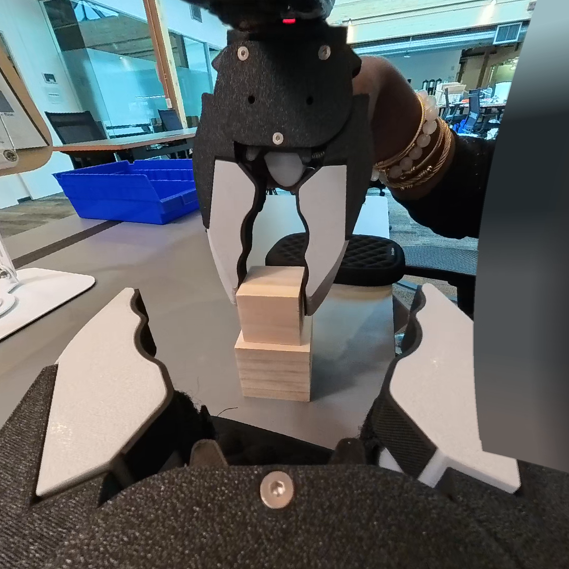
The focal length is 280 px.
As far as I can tell, point [215, 239] is 176 millimeters from the camera.
Point [328, 5] lies at roughly 121 millimeters from the camera.
Looking through the camera, point [87, 94] is about 4695 millimeters away.
Comparing how far point [463, 429] and point [4, 396] are from the camera, the farther is point [4, 396].
distance from point [328, 5] to point [215, 239] is roughly 120 millimeters
In this image, the depth of point [406, 98] is roughly 216 millimeters.
